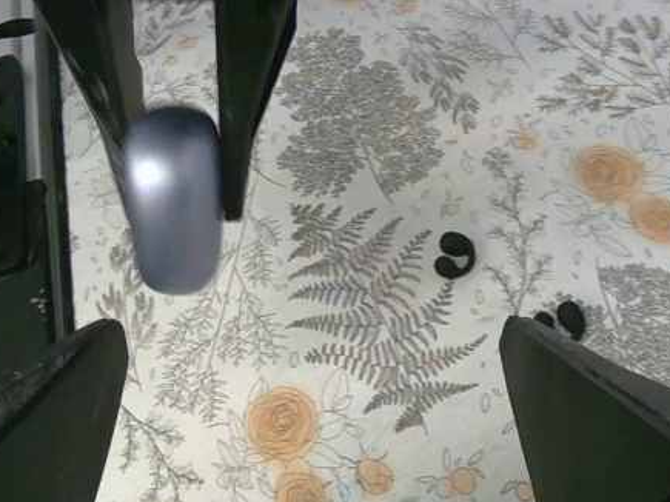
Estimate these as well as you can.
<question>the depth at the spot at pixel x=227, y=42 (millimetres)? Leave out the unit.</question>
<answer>188</answer>
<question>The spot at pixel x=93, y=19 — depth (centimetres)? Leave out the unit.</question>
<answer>17.9</answer>
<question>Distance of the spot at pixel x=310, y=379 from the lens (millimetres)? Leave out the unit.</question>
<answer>368</answer>
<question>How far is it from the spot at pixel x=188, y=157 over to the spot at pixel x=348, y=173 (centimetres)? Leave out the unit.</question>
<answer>23.8</answer>
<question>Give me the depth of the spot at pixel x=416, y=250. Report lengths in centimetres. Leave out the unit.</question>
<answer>39.4</answer>
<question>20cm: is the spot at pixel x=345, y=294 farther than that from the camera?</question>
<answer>Yes.</answer>
